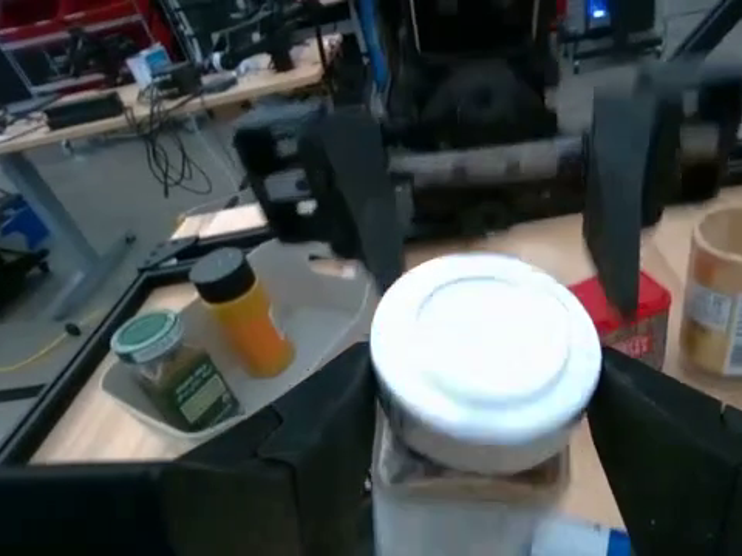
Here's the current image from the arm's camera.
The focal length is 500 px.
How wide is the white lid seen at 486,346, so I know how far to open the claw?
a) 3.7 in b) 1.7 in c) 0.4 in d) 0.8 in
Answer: b)
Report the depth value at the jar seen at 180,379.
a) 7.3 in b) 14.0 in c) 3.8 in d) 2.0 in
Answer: b)
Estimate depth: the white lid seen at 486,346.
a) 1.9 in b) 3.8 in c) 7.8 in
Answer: b)
